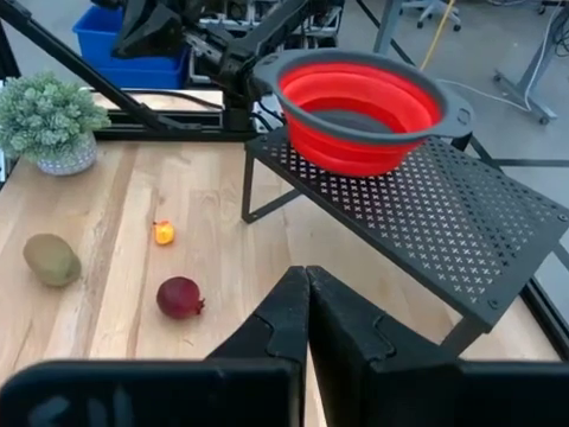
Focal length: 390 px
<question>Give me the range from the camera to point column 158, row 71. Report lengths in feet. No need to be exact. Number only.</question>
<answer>7</answer>
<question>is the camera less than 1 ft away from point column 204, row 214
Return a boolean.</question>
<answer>False</answer>
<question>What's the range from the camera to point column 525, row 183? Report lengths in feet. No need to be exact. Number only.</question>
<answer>7</answer>
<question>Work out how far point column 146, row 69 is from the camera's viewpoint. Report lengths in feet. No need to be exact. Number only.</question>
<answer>7</answer>
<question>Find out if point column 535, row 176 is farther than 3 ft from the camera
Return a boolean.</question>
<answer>True</answer>
